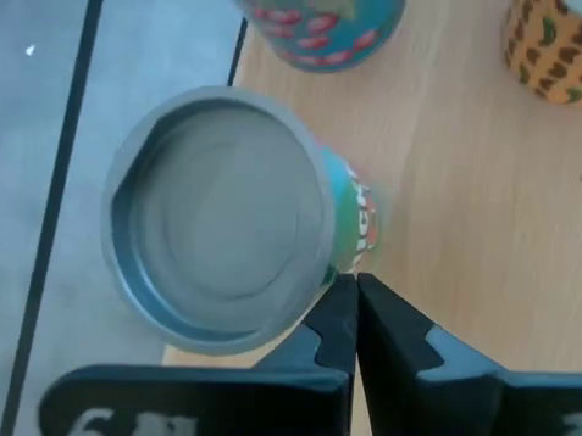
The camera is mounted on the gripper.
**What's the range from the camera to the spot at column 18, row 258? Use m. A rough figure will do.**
1.67 meters

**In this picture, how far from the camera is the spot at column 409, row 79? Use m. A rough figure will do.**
0.16 meters

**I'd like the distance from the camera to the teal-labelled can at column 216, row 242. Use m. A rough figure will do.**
0.11 meters

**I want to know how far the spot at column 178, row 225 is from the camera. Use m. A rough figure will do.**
0.11 meters

